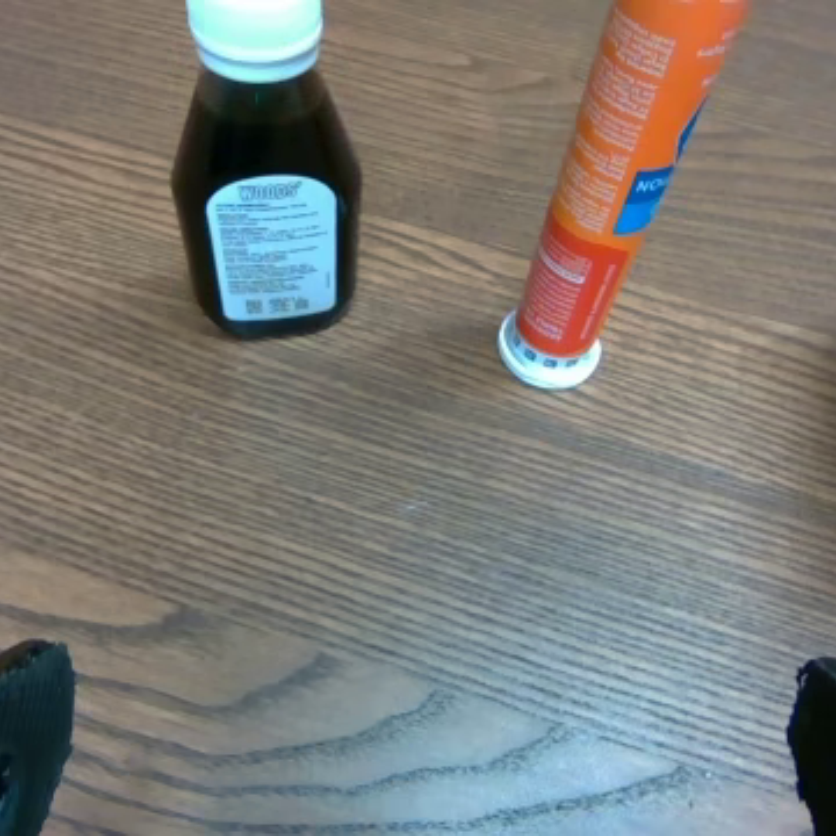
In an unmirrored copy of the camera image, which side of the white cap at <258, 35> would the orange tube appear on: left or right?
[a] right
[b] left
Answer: a
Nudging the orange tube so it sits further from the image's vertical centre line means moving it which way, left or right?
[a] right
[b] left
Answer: a
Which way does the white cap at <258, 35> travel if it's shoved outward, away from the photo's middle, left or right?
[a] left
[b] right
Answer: a
